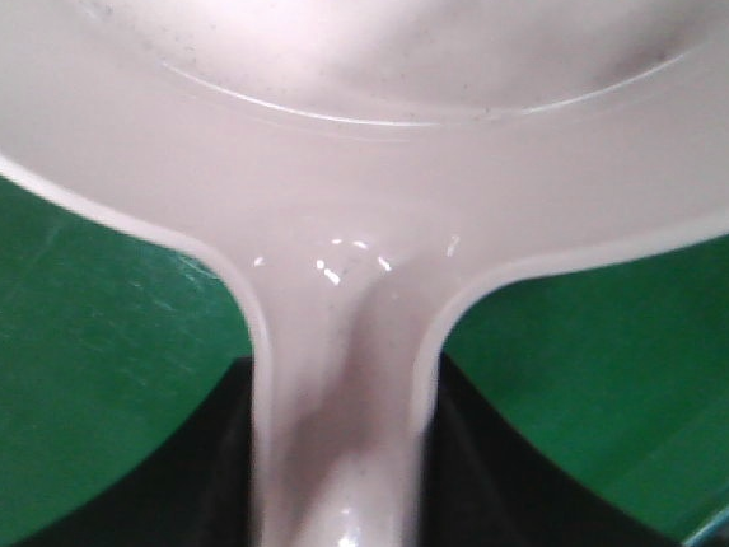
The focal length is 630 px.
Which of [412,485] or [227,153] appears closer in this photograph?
[412,485]

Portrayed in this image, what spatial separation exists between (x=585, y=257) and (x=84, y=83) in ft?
0.356

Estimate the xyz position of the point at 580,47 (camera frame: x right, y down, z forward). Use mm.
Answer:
(48, -51, 141)

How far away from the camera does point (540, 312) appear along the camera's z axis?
0.611ft

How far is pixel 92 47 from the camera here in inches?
5.64

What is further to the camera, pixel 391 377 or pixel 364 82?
pixel 364 82

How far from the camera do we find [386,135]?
15.2cm

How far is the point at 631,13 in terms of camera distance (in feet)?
0.403

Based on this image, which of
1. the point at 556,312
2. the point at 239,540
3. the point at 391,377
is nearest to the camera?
the point at 239,540

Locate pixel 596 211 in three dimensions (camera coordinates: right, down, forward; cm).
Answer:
(4.2, -1.1, 11.6)

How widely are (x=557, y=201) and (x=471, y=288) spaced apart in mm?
30

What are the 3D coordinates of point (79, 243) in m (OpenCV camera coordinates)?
(-0.088, -0.009, 0.193)

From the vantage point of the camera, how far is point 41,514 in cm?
25.1

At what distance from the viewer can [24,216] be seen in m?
0.192

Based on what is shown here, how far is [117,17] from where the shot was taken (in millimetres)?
148

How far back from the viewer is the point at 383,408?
96 mm

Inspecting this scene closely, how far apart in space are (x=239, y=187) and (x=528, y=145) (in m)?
0.065

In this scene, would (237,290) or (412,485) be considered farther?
(237,290)

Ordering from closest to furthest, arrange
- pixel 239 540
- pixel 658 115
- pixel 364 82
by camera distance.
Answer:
pixel 239 540 → pixel 658 115 → pixel 364 82

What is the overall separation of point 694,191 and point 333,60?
0.084m

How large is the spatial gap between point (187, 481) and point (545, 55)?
0.390ft

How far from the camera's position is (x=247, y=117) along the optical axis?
152 mm

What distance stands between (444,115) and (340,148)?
0.027 m
